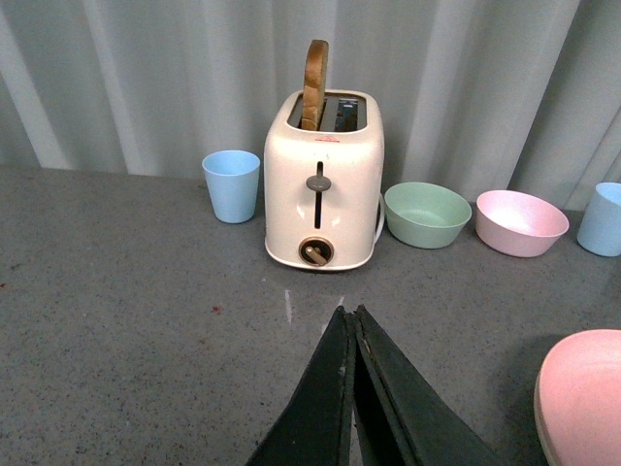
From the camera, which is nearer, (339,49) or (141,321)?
(141,321)

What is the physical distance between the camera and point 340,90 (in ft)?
1.76

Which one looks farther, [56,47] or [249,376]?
[56,47]

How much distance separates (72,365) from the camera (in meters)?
0.35

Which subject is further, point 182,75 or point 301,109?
point 182,75

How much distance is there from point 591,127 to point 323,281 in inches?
17.29

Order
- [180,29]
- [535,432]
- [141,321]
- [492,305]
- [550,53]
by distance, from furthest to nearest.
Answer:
[180,29], [550,53], [492,305], [141,321], [535,432]

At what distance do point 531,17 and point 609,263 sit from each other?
0.34 metres

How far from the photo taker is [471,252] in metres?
0.53

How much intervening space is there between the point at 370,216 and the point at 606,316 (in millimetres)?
292

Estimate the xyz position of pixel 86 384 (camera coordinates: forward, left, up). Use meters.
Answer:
(0.340, 0.198, -0.129)

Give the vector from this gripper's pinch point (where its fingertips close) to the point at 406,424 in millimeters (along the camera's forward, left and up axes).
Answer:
(-40, -6, -8)

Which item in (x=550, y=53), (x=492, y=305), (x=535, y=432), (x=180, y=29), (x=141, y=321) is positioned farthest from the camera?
(x=180, y=29)

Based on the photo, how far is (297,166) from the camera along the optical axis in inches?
15.20

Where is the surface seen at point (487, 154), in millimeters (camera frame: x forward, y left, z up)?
(581, -267, 126)

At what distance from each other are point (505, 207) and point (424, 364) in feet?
1.10

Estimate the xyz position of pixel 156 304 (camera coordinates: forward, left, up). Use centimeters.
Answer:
(42.6, 16.9, -7.2)

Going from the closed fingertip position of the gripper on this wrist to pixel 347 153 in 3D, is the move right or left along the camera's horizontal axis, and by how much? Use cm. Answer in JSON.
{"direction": "right", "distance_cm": 2.8}

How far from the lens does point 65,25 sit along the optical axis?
0.56 meters

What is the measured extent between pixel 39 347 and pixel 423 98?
1.817ft

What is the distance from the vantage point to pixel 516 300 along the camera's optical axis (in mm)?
450

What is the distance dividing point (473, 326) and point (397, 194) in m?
0.25

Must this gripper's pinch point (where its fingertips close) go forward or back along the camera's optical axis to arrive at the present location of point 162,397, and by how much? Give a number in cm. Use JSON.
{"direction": "forward", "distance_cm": 23.1}

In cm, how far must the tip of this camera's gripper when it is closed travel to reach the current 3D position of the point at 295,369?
27.9

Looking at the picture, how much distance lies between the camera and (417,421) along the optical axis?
0.06 metres

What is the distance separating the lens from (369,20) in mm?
530

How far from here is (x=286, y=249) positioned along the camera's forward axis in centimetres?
44.7
